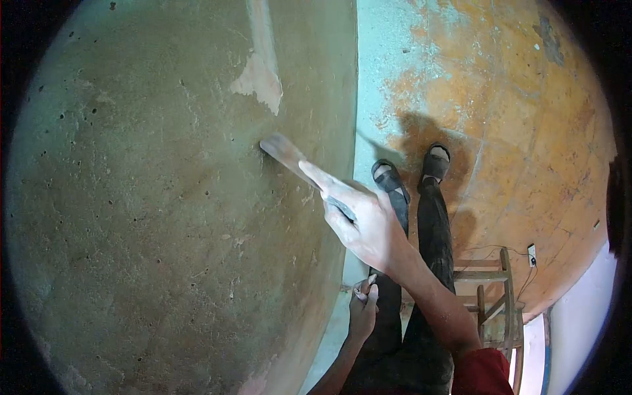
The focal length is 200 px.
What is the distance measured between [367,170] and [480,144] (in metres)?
0.57

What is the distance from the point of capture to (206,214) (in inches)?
5.99

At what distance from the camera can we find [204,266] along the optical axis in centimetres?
15.7

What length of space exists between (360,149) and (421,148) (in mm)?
283

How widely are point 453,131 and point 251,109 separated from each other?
83.1cm

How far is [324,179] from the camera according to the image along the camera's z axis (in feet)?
0.71

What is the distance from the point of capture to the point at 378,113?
742 mm

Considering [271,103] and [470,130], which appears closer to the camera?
[271,103]

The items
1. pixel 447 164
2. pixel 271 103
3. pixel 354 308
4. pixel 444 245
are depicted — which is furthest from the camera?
pixel 447 164

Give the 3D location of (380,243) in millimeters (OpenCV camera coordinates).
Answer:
(72, 40, 211)

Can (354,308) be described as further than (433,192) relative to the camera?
No

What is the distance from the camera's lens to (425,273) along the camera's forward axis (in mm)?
222

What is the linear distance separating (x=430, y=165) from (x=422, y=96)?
30.8 cm

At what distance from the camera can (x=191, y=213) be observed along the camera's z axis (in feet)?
0.44

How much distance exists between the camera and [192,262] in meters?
0.14

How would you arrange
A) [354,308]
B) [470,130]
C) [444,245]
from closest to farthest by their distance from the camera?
[354,308] < [444,245] < [470,130]

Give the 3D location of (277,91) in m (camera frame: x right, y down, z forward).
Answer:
(-0.043, -0.139, 0.211)

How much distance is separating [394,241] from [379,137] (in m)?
0.71

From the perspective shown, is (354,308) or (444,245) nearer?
(354,308)

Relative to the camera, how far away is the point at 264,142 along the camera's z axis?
0.20m

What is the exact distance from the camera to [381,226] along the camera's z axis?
0.21 meters

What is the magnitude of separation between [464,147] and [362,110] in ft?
1.57

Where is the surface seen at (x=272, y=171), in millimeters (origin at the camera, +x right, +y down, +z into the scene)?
(-52, -45, 247)
